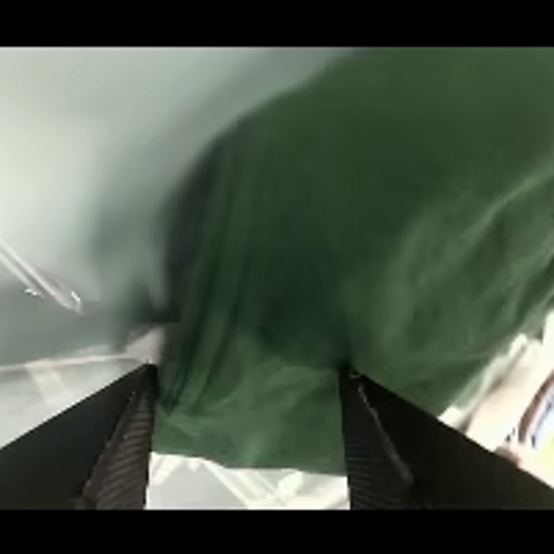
### Which is further off, the spot at <28, 420> or the spot at <128, 150>?
The spot at <28, 420>.

### How far does the camera sit from the spot at <1, 150> in cm?
11.8 cm from the camera.

### Tell me how far into the scene the spot at <6, 329> sits, measured from the camera. Report lengths in cm.
14.2 cm or so.

### Report the depth value at the spot at <75, 329>. Report lengths in cm.
Estimated at 15.8 cm.

### What's the 3D distance the spot at <128, 150> to the spot at <144, 186> in cm?
1.1 cm

### Please report the distance between the lens and the spot at <144, 186>. Report lengths in cm.
It's about 15.0 cm away.

### I want to know how far the spot at <48, 285> is from the camera. Report lengths in cm.
I'd estimate 14.4 cm.

### Estimate the true distance between the spot at <6, 329> and the spot at <48, 285>. Report lengths in cm.
Straight line: 1.3 cm.

